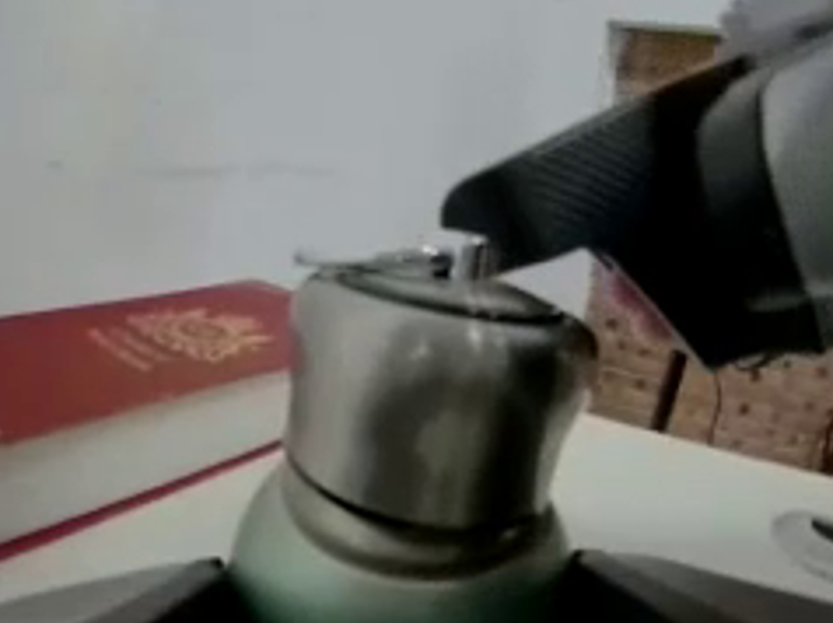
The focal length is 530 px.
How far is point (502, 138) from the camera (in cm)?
117.3
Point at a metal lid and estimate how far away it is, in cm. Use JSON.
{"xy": [435, 390], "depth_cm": 8.5}
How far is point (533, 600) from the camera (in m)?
0.095
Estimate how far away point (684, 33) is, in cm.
131.4
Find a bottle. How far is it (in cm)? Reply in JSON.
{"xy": [397, 565], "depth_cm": 8.9}
